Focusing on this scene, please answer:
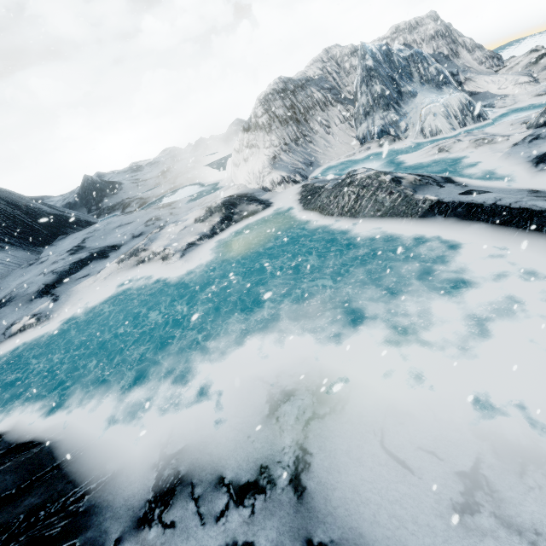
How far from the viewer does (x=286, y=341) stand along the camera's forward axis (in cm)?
577

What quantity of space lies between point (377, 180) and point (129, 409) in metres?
9.65

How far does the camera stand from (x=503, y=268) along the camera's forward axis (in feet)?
18.1

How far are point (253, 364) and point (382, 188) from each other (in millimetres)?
7140

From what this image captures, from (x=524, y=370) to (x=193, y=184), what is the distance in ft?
90.3

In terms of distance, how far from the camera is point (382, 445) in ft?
11.7

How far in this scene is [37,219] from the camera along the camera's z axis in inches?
882

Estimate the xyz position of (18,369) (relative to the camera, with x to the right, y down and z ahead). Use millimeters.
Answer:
(-8053, 3062, 8633)

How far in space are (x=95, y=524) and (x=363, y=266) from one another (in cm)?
694

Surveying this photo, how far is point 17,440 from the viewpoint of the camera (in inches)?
222

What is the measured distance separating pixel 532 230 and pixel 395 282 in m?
2.93

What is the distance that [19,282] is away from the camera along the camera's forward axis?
14.9m

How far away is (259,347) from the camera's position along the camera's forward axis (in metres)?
5.88

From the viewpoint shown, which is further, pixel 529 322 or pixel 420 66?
pixel 420 66

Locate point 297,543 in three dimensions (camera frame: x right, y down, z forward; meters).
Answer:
(0.26, 2.88, 2.90)

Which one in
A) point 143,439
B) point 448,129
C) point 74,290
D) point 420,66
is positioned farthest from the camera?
point 420,66

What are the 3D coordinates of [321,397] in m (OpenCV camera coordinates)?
(0.77, 1.97, 4.34)

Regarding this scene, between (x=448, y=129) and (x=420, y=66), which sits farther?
(x=420, y=66)

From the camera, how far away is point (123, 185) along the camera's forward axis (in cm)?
3575

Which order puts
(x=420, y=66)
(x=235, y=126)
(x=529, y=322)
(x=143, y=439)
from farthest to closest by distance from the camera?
1. (x=235, y=126)
2. (x=420, y=66)
3. (x=143, y=439)
4. (x=529, y=322)

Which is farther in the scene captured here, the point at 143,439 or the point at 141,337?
the point at 141,337

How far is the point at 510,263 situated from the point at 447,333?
2298 millimetres

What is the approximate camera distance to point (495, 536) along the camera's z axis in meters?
2.60
